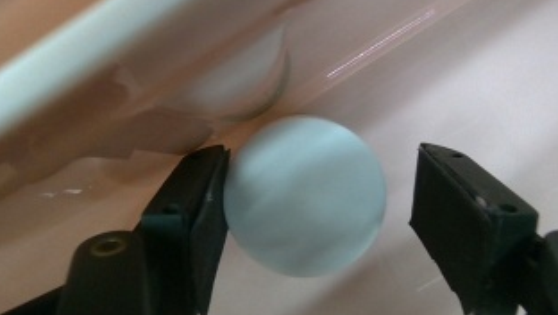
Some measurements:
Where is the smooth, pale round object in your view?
It is between the two black gripper fingers.
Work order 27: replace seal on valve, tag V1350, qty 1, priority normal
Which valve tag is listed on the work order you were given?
V1350
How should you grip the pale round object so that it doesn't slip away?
Close slowly and evenly from both sides
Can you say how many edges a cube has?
Twelve edges
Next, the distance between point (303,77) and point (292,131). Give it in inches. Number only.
2.3
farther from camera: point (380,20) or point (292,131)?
point (380,20)
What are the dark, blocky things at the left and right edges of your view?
They are the fingers of your gripper.
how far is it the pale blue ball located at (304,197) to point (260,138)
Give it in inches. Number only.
0.7
